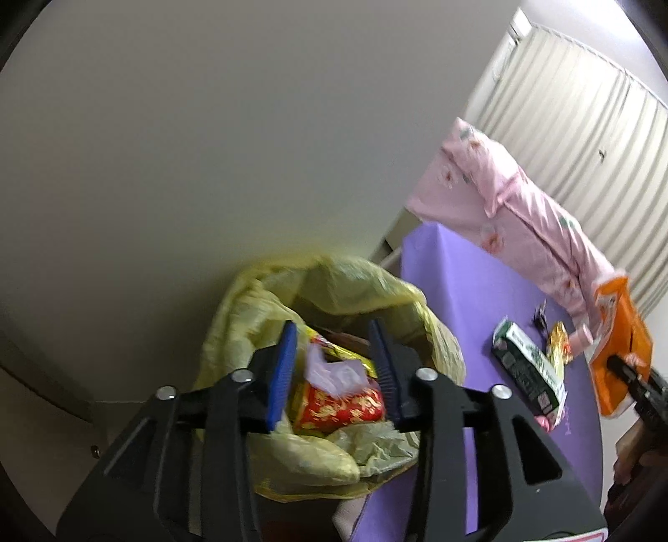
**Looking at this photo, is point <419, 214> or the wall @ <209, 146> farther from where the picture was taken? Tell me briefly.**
Comparing point <419, 214> with the wall @ <209, 146>, the object at greater depth is point <419, 214>.

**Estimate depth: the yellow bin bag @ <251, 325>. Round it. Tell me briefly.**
The yellow bin bag @ <251, 325> appears at a camera distance of 19 centimetres.

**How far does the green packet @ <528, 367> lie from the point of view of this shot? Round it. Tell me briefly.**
Seen from the camera, the green packet @ <528, 367> lies at a depth of 23 centimetres.

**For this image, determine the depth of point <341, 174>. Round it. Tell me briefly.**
Point <341, 174> appears at a camera distance of 19 centimetres.

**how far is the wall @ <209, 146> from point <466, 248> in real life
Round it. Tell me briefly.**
Measured point to point, point <466, 248> and the wall @ <209, 146> are 46 centimetres apart.

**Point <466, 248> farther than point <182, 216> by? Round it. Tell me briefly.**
From the viewpoint, point <466, 248> is farther than point <182, 216> by approximately 29 centimetres.

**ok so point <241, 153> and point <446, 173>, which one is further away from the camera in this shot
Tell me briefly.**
Between point <241, 153> and point <446, 173>, the greater distance from the camera belongs to point <446, 173>.

